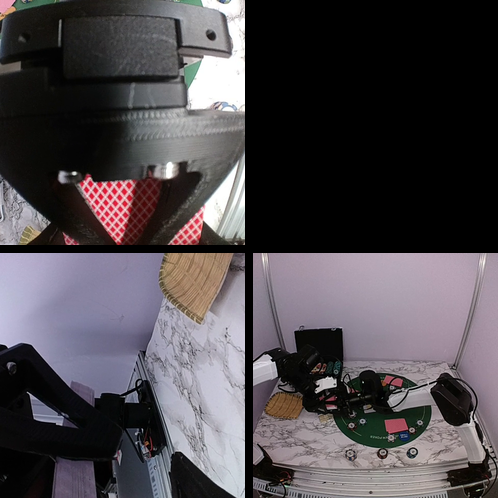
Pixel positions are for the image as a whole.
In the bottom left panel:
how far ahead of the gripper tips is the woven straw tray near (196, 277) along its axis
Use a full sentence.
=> The forward distance from the fingertips along the tool axis to the woven straw tray near (196, 277) is 23.4 centimetres.
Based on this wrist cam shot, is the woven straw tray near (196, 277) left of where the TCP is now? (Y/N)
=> N.
